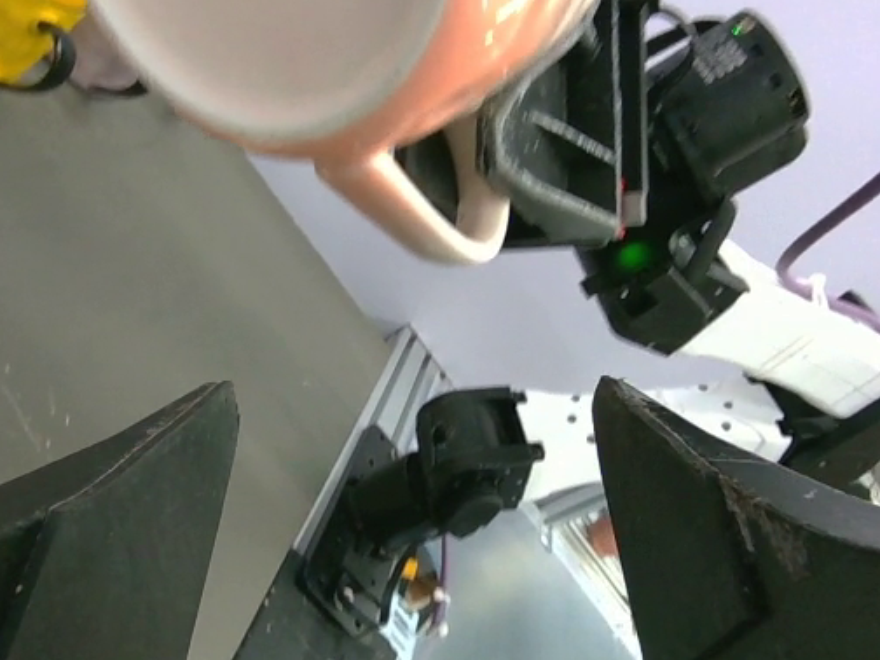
### Suppose I rotate this shot 90° counterclockwise to make it portrait. Will the pale pink ceramic mug at column 325, row 27 sit higher or lower in the frame than the yellow mug at column 23, row 6?
higher

### To crop this photo so the yellow mug at column 23, row 6 stays in but the pale pink ceramic mug at column 325, row 27 is cut off, which side should I trim from, right or left?
right

### Pulled directly away from the camera, would the pale pink ceramic mug at column 325, row 27 lead the way ahead of the yellow mug at column 23, row 6?
no

